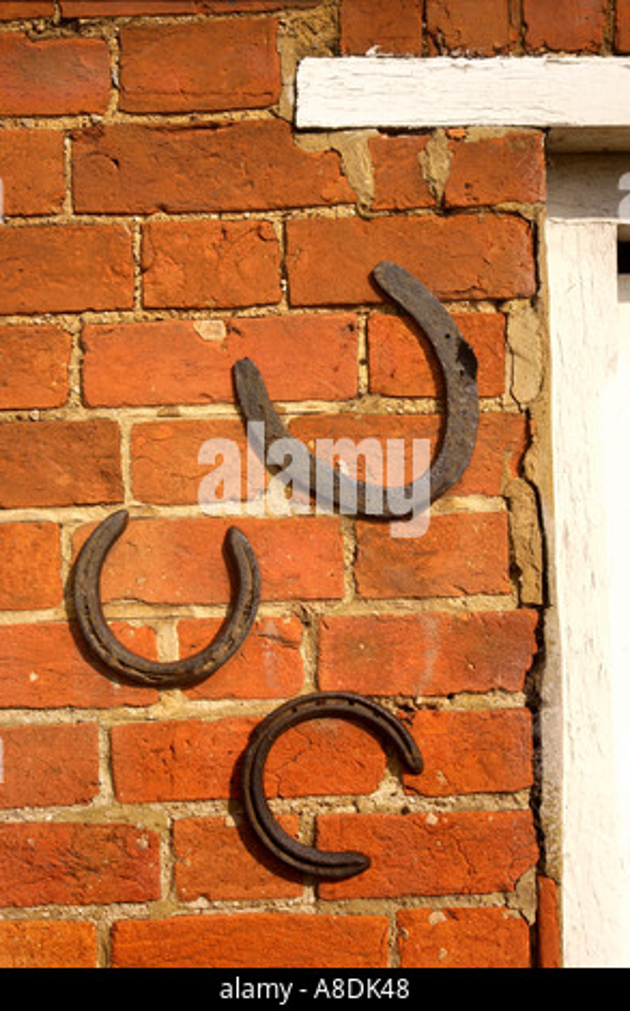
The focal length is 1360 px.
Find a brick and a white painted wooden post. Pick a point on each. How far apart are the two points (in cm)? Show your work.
Brick: pixel (207, 171), depth ≈ 105.3 cm
White painted wooden post: pixel (585, 581), depth ≈ 109.9 cm
Gap in the image plane ≈ 44.2 cm
Depth gap = 109.9 - 105.3 = 4.6 cm
Total distance = √(gap in the image plane² + depth gap²) = √(44.2² + 4.6²) = 44.4 cm
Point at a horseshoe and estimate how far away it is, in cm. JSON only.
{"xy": [454, 420], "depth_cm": 104.8}
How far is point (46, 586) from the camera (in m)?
1.05
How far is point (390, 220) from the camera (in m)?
1.05
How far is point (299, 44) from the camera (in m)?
1.05
